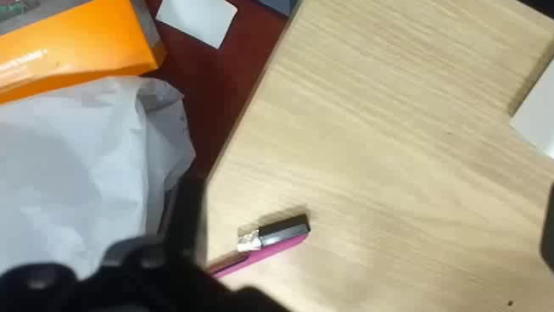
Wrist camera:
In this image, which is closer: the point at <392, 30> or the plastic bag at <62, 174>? the point at <392, 30>
